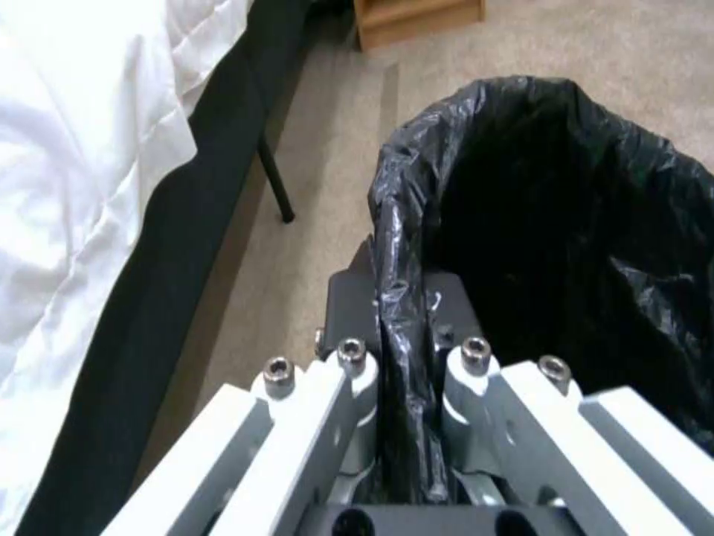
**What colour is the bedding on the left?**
White

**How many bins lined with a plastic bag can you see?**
There is one lined bin.

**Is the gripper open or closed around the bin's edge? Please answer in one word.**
Closed

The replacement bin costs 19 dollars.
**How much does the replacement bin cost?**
19 dollars

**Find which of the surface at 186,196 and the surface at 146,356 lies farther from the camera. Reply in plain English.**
It's the surface at 186,196.

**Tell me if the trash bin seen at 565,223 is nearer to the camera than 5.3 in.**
no

